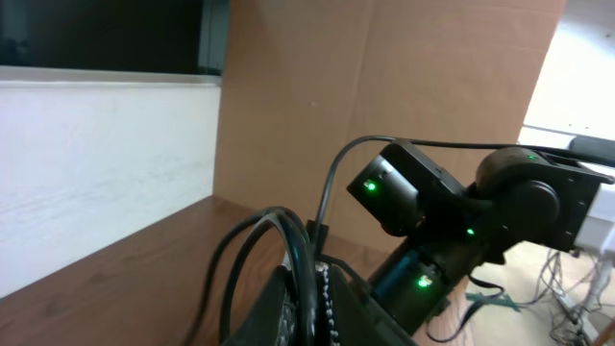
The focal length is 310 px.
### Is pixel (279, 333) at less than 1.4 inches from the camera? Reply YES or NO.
NO

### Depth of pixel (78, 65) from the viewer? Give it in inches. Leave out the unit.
25.7

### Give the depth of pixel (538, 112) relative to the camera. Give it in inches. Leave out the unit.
118.5

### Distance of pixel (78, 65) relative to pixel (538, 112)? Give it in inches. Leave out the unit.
142.5

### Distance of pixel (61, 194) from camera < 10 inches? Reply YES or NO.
NO

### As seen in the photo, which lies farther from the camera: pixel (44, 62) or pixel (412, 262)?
pixel (44, 62)

